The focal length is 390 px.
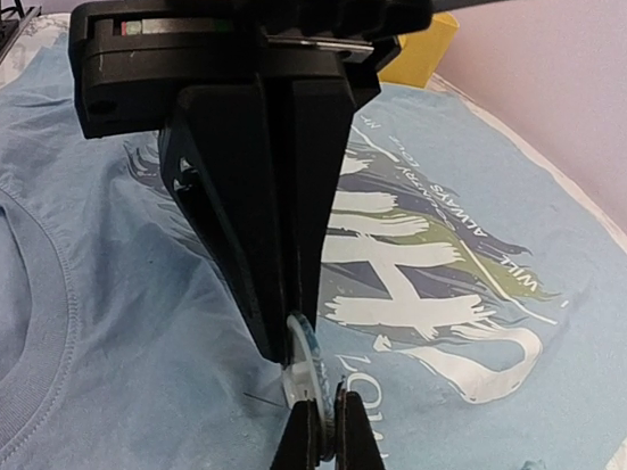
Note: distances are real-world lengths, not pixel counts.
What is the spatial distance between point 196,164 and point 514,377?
0.197 metres

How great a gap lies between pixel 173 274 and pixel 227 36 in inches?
4.94

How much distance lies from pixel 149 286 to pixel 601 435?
275mm

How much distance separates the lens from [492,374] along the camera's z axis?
178 mm

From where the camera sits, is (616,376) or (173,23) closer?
(173,23)

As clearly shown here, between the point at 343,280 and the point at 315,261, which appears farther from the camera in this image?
the point at 343,280

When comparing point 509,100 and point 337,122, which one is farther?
point 509,100

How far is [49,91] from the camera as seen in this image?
27.8 cm

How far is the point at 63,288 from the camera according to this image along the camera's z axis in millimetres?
155

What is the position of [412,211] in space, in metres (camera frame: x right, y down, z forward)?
(0.074, -0.018, 0.286)

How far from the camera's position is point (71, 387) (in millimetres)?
126

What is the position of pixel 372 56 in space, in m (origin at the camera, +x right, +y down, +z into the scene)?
(0.020, -0.060, 0.122)

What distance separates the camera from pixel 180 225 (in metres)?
0.209

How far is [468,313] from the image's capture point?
22.5 centimetres

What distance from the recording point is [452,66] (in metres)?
0.694

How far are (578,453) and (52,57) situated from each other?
564mm

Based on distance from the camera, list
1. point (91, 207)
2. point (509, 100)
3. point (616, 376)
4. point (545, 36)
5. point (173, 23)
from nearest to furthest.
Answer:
point (173, 23)
point (91, 207)
point (616, 376)
point (545, 36)
point (509, 100)

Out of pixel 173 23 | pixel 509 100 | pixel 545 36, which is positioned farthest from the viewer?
pixel 509 100

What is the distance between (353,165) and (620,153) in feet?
1.420

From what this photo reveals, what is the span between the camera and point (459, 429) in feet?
0.537

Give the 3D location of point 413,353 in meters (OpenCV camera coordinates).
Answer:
(0.051, 0.061, 0.191)

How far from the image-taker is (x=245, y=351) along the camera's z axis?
0.167 metres

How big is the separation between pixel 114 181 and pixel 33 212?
55mm
